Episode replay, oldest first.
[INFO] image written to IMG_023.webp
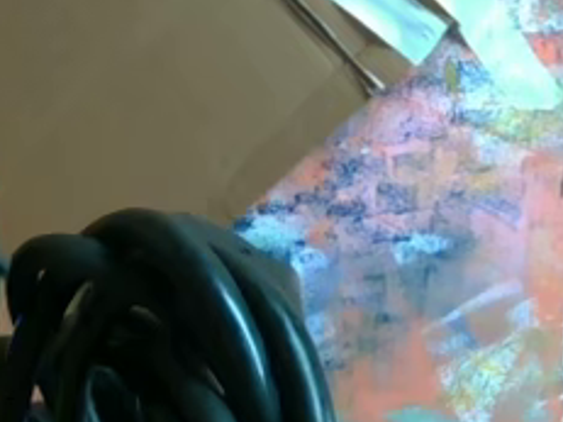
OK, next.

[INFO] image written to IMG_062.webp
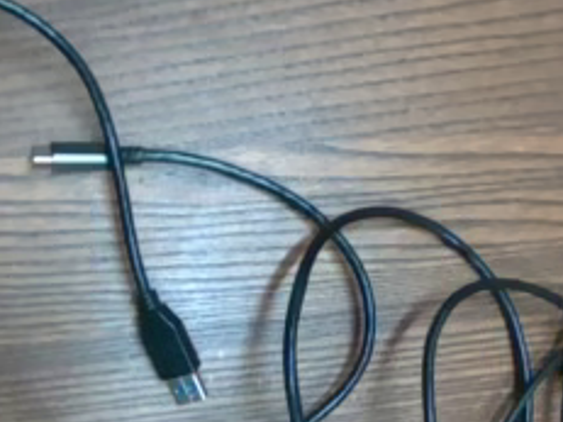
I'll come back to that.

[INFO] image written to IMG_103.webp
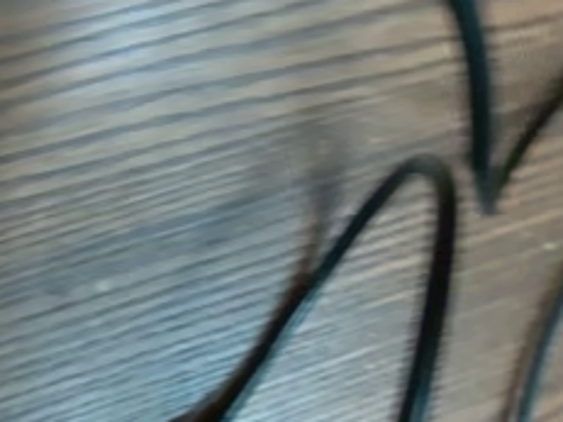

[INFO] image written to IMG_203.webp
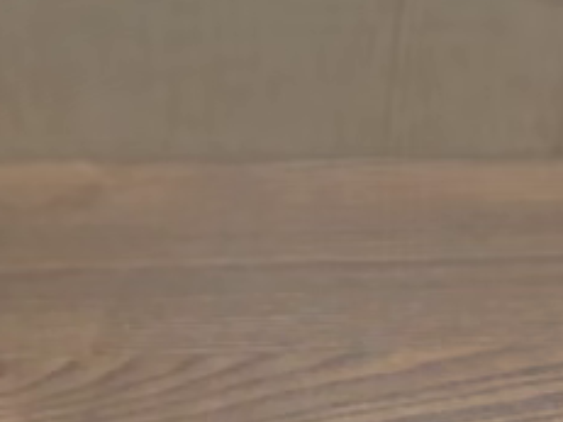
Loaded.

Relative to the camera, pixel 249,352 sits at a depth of 40 cm.
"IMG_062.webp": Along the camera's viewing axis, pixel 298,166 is 34 cm out.
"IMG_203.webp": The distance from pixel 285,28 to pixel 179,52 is 8 cm.
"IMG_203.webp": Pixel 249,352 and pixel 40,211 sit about 21 cm from each other.
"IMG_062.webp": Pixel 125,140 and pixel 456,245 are 15 cm apart.
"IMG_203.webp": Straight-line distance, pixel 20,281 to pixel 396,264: 22 cm.
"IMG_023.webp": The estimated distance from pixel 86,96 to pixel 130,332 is 75 cm.
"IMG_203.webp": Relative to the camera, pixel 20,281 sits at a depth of 46 cm.
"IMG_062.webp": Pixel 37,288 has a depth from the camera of 31 cm.
